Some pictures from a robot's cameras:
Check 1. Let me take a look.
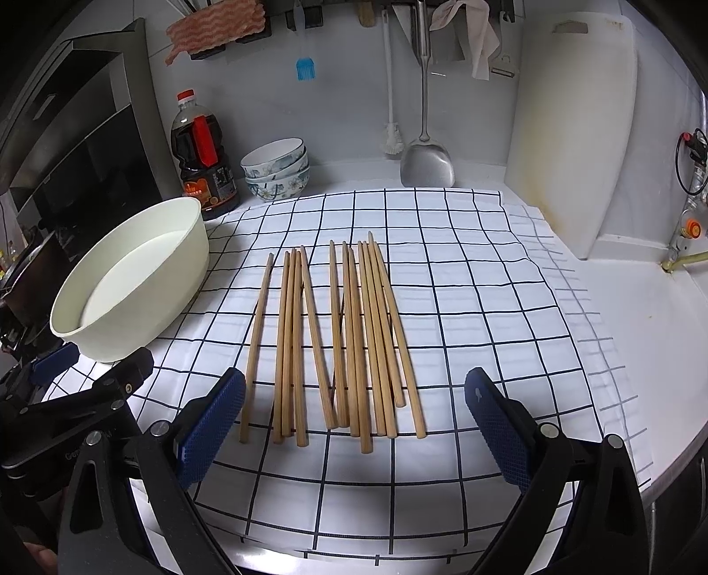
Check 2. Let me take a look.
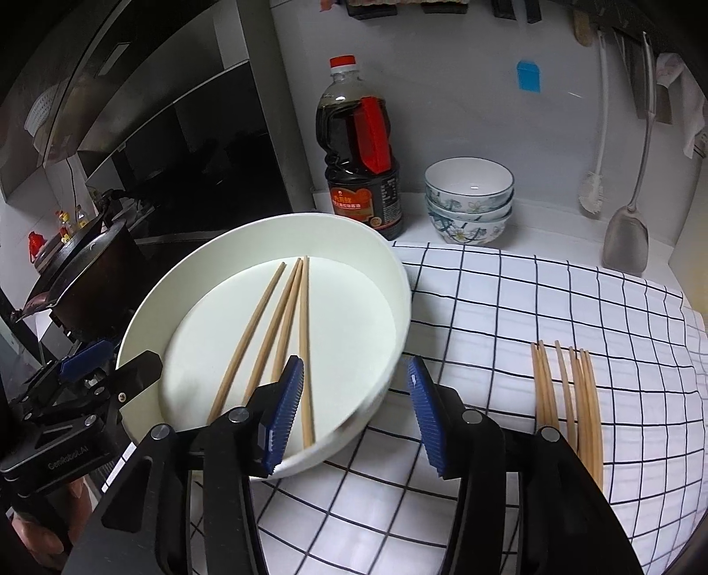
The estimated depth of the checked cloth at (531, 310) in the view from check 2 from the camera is 25.0 centimetres.
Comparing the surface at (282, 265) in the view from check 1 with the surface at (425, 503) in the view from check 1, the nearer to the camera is the surface at (425, 503) in the view from check 1.
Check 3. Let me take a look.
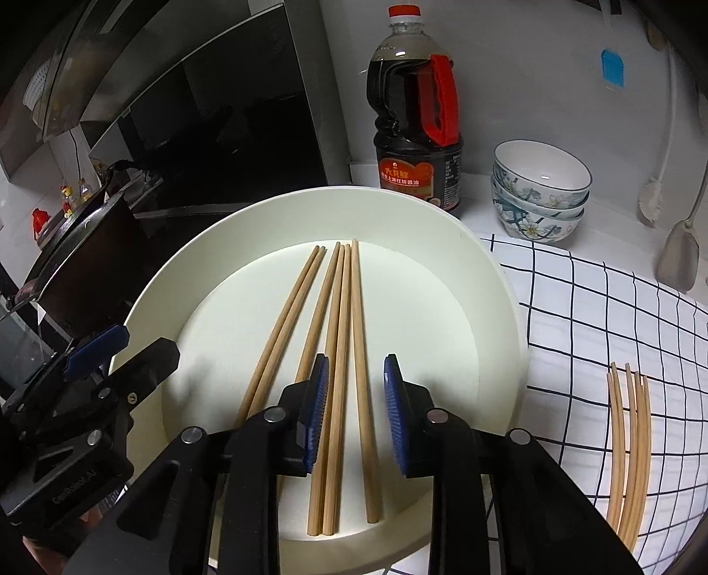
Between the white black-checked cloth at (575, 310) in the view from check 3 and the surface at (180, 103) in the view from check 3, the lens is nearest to the white black-checked cloth at (575, 310) in the view from check 3.
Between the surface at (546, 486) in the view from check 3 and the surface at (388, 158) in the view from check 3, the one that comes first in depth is the surface at (546, 486) in the view from check 3.
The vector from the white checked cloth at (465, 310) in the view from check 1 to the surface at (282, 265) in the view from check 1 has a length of 21.8 centimetres.
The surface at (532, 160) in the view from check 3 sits 23.2 centimetres from the camera.
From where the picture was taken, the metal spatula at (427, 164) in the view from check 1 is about 39.4 centimetres away.
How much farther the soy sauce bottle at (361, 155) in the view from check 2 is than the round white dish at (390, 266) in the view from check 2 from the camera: 7.5 centimetres.
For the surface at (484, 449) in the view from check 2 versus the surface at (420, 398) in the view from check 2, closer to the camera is the surface at (484, 449) in the view from check 2.
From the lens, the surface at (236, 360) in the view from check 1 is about 23.2 centimetres away.
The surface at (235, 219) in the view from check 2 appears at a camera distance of 45.6 centimetres.
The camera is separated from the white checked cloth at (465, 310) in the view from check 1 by 25.5 centimetres.
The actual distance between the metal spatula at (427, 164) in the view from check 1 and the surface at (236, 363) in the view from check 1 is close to 39.7 centimetres.
